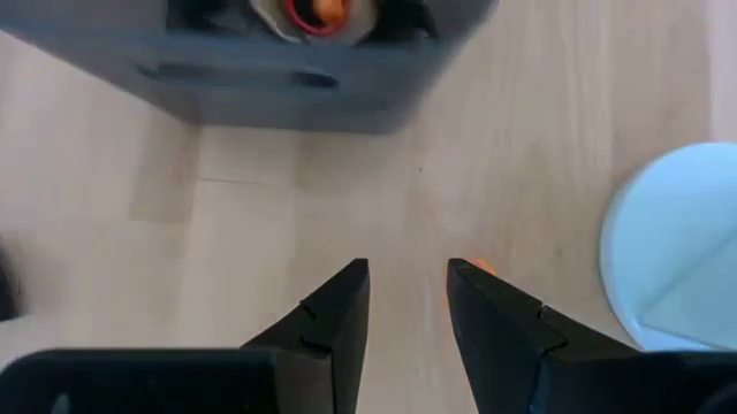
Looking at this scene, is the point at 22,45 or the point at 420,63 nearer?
the point at 420,63

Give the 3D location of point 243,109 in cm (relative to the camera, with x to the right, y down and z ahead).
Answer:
(-4.8, -3.7, 14.0)

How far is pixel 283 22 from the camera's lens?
0.490 ft

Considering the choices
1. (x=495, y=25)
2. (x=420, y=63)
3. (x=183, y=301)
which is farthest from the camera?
(x=495, y=25)

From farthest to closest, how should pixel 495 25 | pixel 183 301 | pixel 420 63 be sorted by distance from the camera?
pixel 495 25
pixel 183 301
pixel 420 63

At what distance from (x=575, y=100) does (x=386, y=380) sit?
0.15 meters

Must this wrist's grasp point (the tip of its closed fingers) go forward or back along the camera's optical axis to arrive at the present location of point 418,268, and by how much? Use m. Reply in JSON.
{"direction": "forward", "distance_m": 0.053}

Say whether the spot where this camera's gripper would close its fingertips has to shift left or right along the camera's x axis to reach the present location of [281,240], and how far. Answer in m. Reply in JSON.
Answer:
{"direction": "left", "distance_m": 0.049}

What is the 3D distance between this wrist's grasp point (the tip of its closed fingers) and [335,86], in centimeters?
5.9

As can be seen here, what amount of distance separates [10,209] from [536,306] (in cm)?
21.1

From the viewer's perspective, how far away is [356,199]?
0.17 meters

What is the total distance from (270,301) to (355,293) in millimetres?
92

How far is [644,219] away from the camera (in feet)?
0.52

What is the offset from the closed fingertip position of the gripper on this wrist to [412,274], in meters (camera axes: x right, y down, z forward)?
(0.008, 0.010, 0.053)

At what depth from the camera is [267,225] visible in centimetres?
16.4

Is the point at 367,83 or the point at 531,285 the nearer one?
the point at 367,83

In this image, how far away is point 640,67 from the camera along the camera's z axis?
0.18 meters

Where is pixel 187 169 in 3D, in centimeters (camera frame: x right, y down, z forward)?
(-8.2, -1.8, 16.6)

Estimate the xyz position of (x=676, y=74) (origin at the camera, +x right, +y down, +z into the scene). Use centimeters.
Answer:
(14.9, -6.6, 17.8)

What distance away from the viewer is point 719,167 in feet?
0.54

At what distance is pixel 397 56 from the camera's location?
0.09 metres

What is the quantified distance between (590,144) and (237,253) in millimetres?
168

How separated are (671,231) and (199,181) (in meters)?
0.21

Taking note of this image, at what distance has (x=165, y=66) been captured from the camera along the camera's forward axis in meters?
0.10

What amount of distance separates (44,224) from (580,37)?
0.862 feet

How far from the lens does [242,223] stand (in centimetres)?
16.3
